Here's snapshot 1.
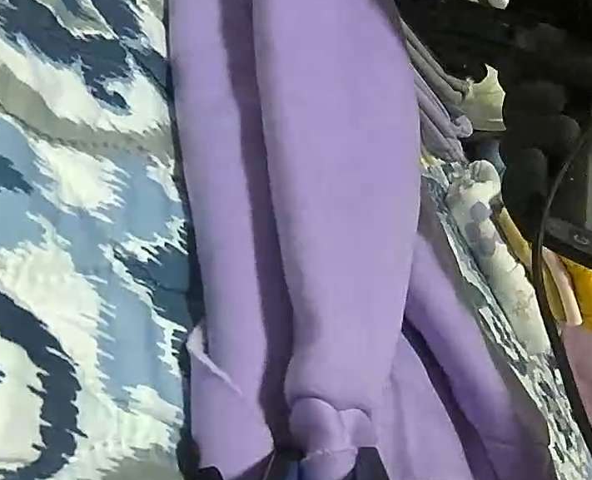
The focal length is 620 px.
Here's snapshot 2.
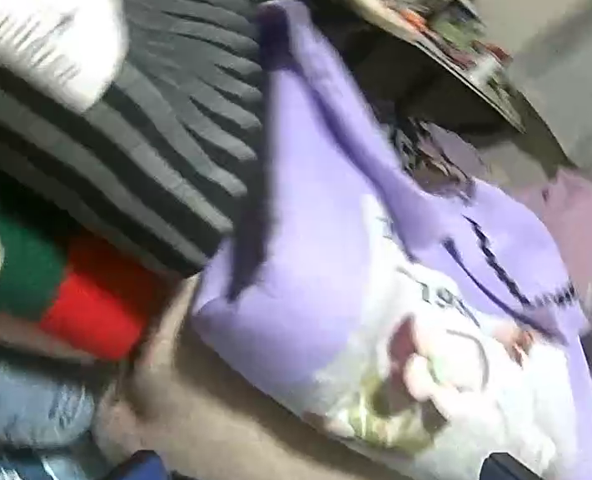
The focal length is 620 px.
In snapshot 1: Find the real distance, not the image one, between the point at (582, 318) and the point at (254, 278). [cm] The point at (254, 278) lies at a distance from the point at (582, 318) of about 54.8 centimeters.
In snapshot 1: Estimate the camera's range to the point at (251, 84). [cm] Seen from the camera, the point at (251, 84) lies at a depth of 22.7 centimeters.
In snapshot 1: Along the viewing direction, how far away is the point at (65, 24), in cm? The distance from the camera to the point at (65, 24) is 18.2 centimeters.
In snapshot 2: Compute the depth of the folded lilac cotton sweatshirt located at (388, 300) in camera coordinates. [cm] The picture puts the folded lilac cotton sweatshirt located at (388, 300) at a depth of 25.6 centimeters.
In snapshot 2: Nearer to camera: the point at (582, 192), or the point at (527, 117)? When the point at (582, 192) and the point at (527, 117) are compared by distance to the camera, the closer is the point at (582, 192).
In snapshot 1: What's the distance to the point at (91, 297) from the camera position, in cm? The z-distance from the camera to the point at (91, 297) is 13.4 centimeters.
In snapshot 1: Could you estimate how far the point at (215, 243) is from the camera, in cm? The camera sees the point at (215, 243) at a depth of 17.5 centimeters.
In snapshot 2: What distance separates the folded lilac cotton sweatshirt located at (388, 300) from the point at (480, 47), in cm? A straight line from the folded lilac cotton sweatshirt located at (388, 300) to the point at (480, 47) would be 154.4 centimeters long.
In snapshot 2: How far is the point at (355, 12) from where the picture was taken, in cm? Judging by eye, the point at (355, 12) is 116.6 centimeters from the camera.
